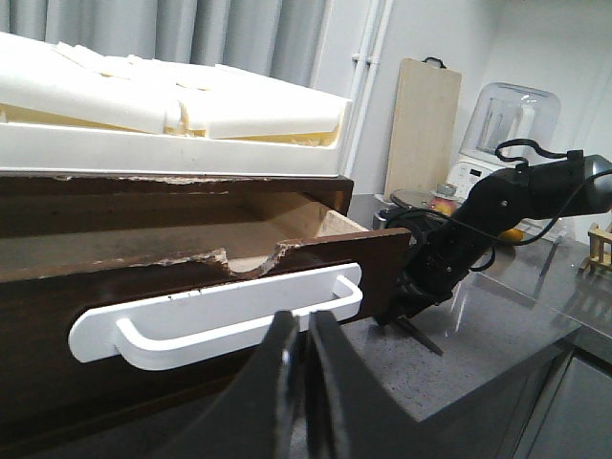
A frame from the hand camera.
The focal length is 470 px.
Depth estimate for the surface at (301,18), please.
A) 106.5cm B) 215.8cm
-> A
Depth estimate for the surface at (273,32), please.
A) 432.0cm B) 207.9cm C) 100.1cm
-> C
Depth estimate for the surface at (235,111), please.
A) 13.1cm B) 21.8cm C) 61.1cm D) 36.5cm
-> D
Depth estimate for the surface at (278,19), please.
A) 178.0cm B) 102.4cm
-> B
